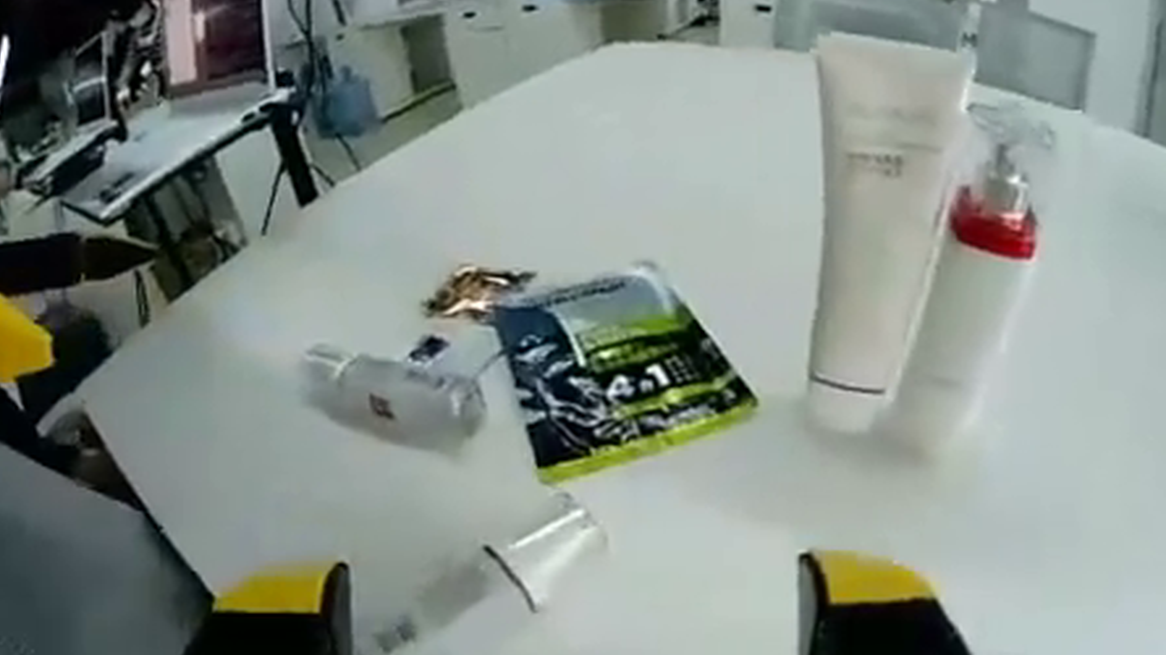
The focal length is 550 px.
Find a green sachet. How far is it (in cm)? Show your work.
Position in the image: (619, 375)
Edge pixels: (513, 393), (708, 332)
Apparent size = √((708 - 513)² + (393 - 332)²) = 204 px
Physical size ≈ 12.0 cm
Depth = focal length · physical size / apparent size = 550 · 12.0 / 204 = 32.4 cm
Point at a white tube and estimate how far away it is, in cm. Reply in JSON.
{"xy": [881, 229], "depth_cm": 18.7}
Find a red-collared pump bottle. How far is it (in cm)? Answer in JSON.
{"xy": [970, 310], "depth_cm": 17.9}
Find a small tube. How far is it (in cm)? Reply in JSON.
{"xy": [483, 590], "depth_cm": 18.7}
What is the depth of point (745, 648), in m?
0.179
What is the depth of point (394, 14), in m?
3.003
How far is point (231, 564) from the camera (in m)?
0.228
